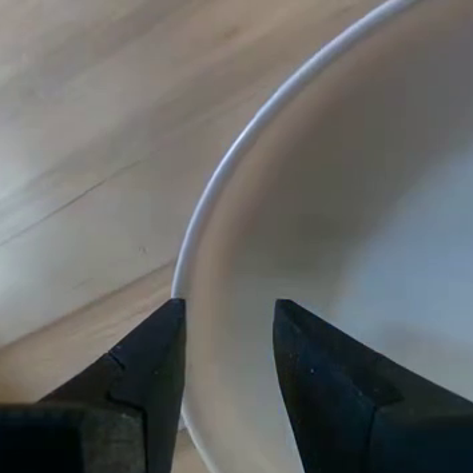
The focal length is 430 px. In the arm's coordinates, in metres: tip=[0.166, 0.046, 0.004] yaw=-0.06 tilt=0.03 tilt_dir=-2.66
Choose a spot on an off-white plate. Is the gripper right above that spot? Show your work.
Off-white plate: at (410, 205)
Going straight down, the gripper lands at: (232, 295)
Gap right in the image ≈ 0.044 m
Gap up in the image ≈ 0.027 m
Image right, in the arm's axes = (cos(yaw), sin(yaw)) = (cos(-0.06), sin(-0.06)) = (0.998, -0.060)
Image up, in the arm's axes = (-sin(yaw), cos(yaw)) = (0.060, 0.998)
Move = gap right × image right + gap up × image up = 0.044 × (0.998, -0.060) + 0.027 × (0.060, 0.998) = (0.046, 0.024) m
New position = tip + move = (0.166, 0.046) + (0.046, 0.024) = (0.212, 0.070) m
Distance to move = √(0.046² + 0.024²) = 0.052 m
Lined up (within 0.02 m)? 0.052 ≥ 0.02, so no
